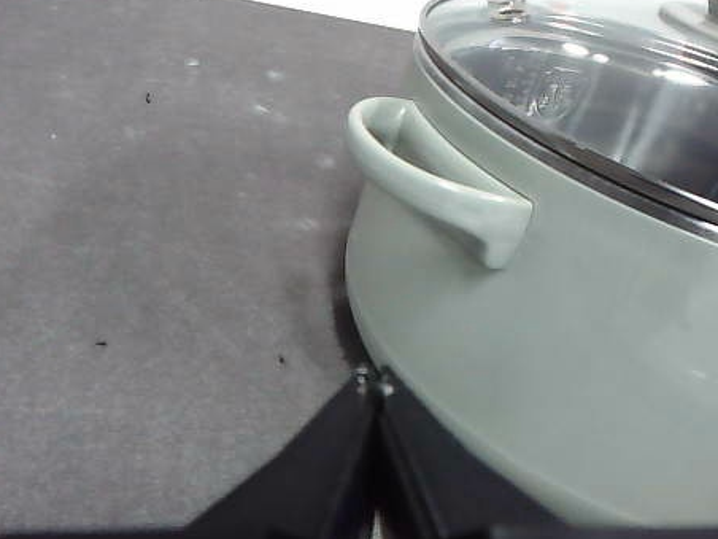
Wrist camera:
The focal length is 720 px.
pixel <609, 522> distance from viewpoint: 24.0 centimeters.
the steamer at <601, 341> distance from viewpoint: 21.4 centimeters.
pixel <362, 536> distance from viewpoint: 11.6 centimeters.
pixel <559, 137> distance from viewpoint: 20.3 centimeters.
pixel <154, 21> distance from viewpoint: 61.5 centimeters.
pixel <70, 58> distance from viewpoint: 51.3 centimeters.
